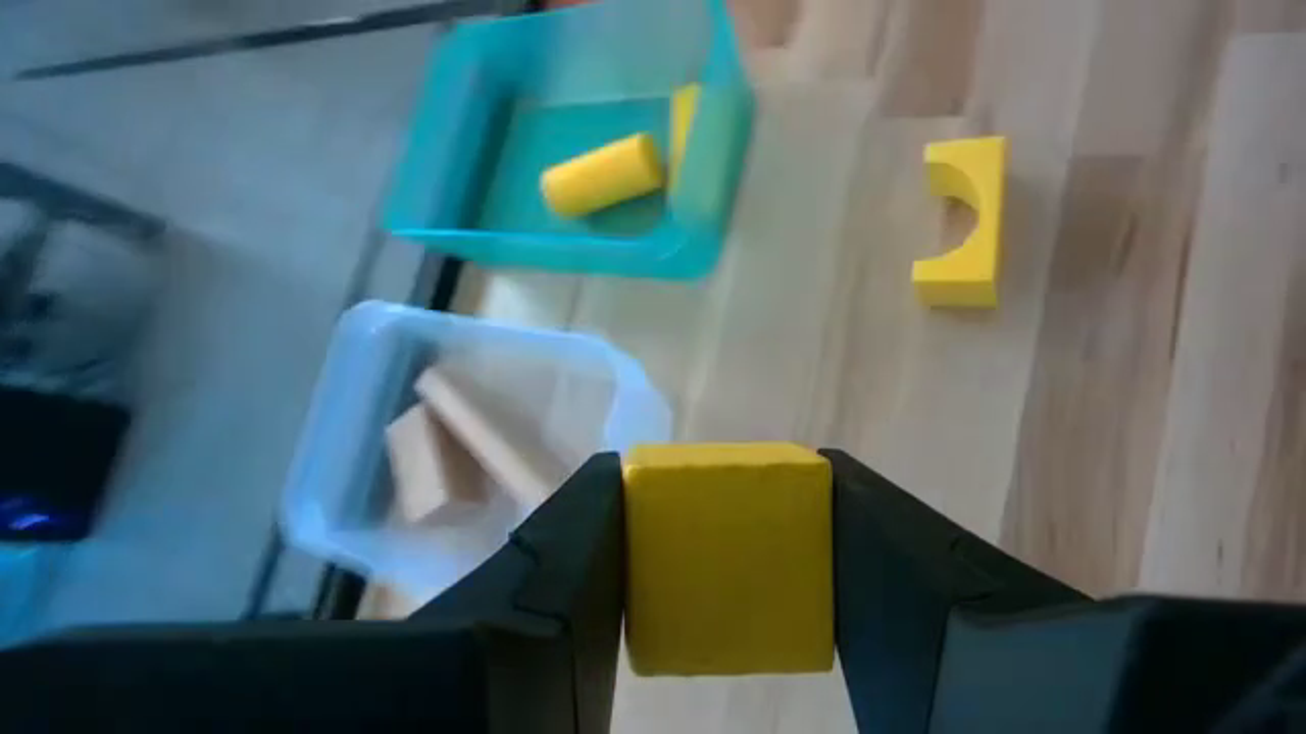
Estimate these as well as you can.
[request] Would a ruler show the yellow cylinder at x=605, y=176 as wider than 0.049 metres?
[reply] No.
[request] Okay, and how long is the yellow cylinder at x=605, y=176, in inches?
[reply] 2.5 inches.
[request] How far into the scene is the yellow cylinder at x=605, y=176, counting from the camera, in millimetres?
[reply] 347 millimetres.
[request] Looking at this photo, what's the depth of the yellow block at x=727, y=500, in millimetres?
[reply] 90 millimetres.
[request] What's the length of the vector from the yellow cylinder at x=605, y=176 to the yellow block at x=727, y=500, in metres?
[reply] 0.286 metres.
